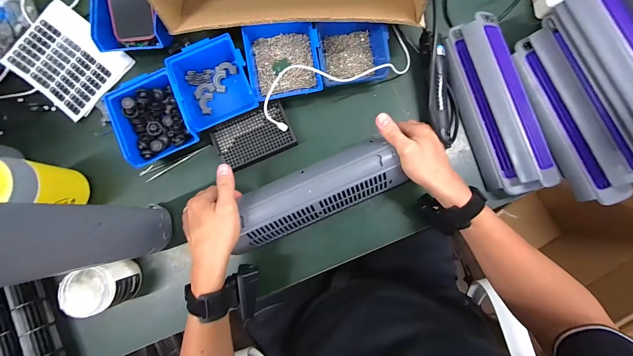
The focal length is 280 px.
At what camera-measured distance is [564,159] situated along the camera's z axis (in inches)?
18.77

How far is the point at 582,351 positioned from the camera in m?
0.317

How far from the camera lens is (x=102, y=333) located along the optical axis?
492 mm

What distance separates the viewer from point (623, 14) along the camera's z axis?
1.254 ft

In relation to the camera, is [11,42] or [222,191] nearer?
[222,191]

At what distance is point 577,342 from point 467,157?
0.933 feet

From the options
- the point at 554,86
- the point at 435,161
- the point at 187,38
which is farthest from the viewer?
the point at 187,38

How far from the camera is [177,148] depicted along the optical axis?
474 millimetres

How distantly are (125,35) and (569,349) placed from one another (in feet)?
2.657

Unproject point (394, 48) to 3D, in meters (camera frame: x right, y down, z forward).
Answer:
(0.145, -0.241, 0.519)

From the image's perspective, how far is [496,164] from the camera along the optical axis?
0.460 meters

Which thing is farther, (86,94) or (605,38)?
(86,94)

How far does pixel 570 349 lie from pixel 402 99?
41.1 cm

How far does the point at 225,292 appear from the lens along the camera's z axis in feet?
1.229

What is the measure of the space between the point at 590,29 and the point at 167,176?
0.730 m

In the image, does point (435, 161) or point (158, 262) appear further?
point (158, 262)

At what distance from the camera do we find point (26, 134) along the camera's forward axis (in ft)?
1.732

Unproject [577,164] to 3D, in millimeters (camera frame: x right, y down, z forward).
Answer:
(435, -22, 463)

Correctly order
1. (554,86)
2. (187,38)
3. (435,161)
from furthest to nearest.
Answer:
1. (187,38)
2. (554,86)
3. (435,161)

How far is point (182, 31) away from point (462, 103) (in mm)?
492

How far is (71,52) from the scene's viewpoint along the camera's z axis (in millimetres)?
547

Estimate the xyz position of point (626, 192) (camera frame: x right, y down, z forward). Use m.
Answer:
(0.488, 0.023, 0.439)

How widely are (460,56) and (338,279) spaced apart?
0.467 metres
